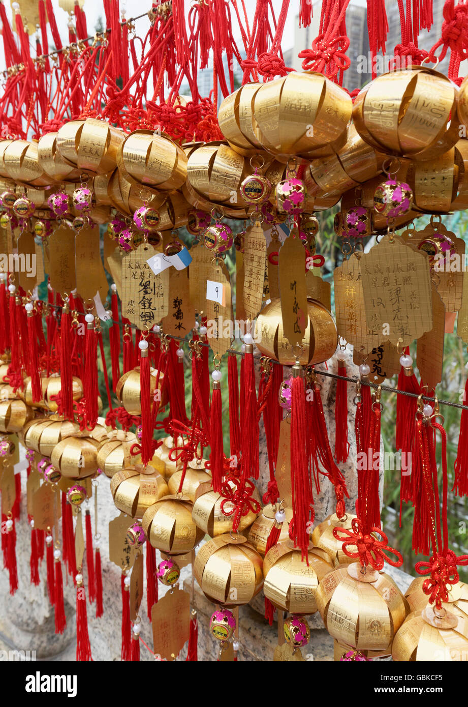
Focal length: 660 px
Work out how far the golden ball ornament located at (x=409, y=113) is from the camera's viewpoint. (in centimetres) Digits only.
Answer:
34.4
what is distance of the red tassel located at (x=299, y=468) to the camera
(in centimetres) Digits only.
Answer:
42.8
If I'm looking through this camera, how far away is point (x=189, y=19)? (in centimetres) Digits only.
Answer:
51.6
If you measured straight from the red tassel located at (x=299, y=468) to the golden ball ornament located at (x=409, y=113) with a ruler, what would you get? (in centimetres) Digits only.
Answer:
22.3
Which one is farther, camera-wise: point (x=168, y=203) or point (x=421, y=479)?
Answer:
point (x=168, y=203)
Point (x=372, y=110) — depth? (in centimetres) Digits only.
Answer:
35.3
